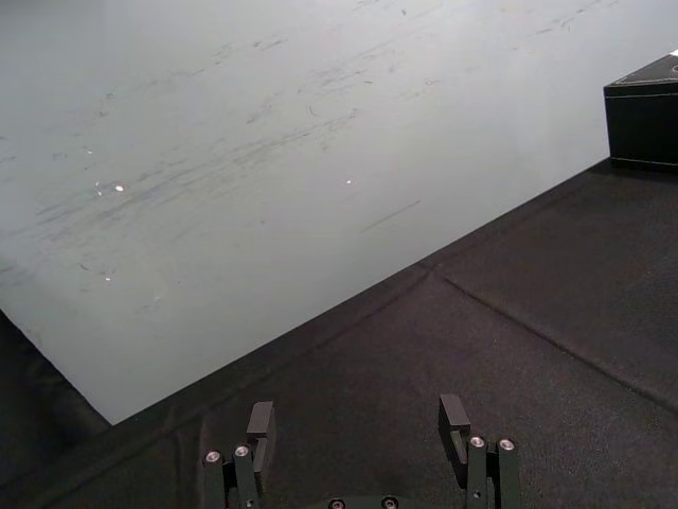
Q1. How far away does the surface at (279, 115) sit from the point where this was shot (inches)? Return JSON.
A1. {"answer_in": 24.5}

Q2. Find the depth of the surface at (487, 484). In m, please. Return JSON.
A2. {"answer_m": 0.128}

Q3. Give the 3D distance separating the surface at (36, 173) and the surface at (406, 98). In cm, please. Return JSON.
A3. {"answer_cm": 54.8}

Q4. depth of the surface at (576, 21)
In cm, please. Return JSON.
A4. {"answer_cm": 71.4}

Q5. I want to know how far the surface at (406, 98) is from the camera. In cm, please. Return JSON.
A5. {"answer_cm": 67.0}

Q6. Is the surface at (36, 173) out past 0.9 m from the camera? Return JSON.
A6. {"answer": false}

